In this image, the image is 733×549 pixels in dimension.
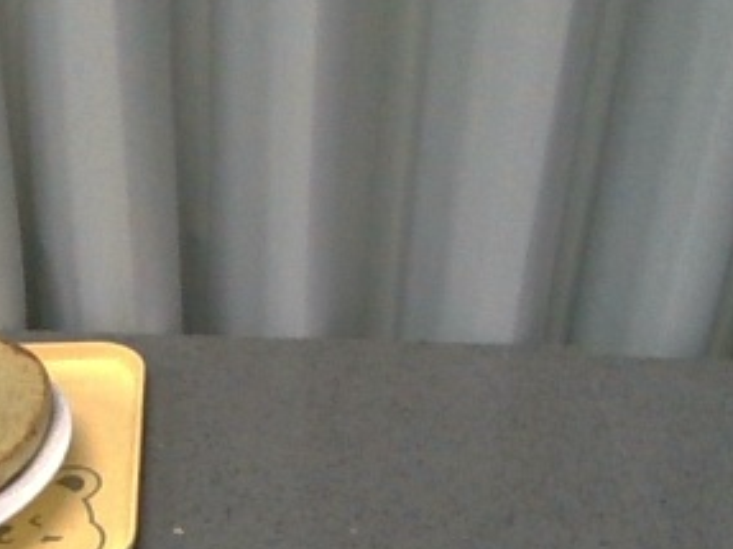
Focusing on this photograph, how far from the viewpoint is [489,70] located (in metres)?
0.660

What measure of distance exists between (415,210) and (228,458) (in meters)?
0.232

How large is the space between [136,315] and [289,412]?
14.9 cm

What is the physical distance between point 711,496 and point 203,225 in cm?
37.2

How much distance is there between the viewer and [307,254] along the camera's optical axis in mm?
696

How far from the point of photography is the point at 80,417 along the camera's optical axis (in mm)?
604

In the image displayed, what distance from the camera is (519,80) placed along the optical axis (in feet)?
2.156

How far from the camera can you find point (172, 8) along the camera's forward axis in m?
0.645

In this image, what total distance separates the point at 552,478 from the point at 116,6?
0.376 metres

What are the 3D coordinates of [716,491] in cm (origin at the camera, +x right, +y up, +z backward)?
(19.3, -12.2, -58.8)

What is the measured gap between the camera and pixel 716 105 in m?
0.673

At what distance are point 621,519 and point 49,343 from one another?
1.253 ft

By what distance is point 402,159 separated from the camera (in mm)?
707

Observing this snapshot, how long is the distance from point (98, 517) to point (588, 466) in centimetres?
28.2

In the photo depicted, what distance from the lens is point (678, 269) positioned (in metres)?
0.722

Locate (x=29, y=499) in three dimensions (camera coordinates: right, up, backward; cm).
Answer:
(-16.4, -10.9, -47.1)

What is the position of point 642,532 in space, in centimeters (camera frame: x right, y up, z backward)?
(14.3, -13.7, -54.7)

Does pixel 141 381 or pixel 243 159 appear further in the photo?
pixel 243 159

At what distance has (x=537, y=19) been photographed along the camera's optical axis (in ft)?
2.098
